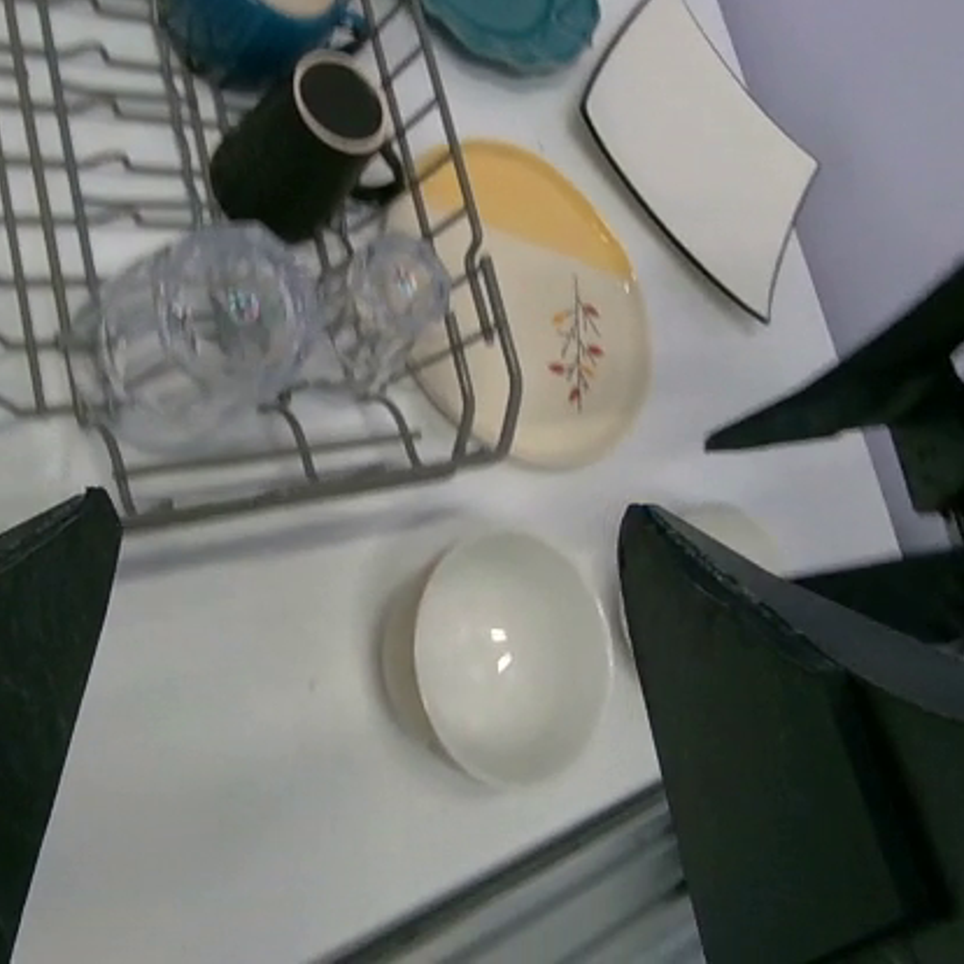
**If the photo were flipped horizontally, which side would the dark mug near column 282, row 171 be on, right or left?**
right

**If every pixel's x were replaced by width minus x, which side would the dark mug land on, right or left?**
right

